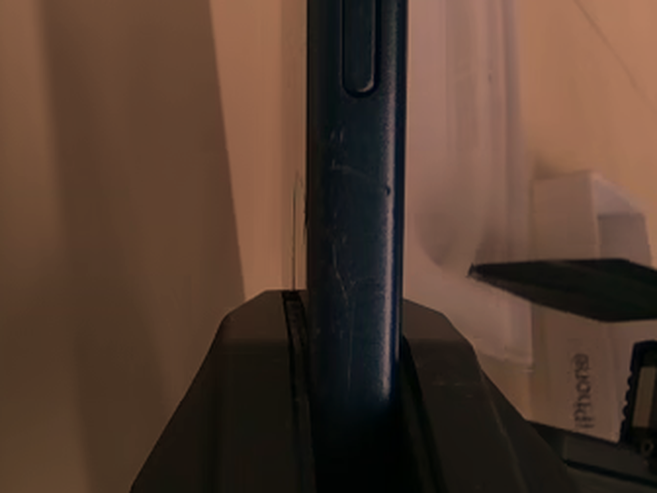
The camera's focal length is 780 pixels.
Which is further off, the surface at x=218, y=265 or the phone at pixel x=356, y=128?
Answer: surface at x=218, y=265
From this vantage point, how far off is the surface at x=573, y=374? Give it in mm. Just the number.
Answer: 312
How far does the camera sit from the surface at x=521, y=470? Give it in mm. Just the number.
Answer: 66
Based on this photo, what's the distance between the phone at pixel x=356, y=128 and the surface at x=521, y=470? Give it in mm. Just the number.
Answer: 33
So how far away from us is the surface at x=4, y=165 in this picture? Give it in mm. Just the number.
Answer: 111
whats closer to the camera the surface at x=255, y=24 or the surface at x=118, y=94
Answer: surface at x=118, y=94
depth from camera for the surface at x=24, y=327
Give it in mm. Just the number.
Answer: 110
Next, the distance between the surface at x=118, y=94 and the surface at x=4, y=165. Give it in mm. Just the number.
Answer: 27
